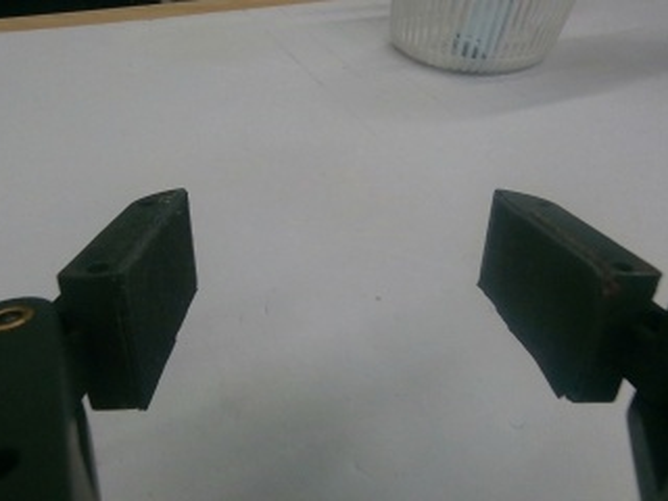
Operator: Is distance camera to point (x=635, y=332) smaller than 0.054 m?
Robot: No
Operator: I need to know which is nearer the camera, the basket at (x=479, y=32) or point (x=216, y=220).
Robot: Point (x=216, y=220) is closer to the camera.
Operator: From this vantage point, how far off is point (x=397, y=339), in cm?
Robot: That's 16 cm.
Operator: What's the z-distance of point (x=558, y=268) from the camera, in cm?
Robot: Looks like 9 cm.
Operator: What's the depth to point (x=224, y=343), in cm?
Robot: Roughly 15 cm.
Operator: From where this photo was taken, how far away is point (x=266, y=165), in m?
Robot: Close to 0.23 m.
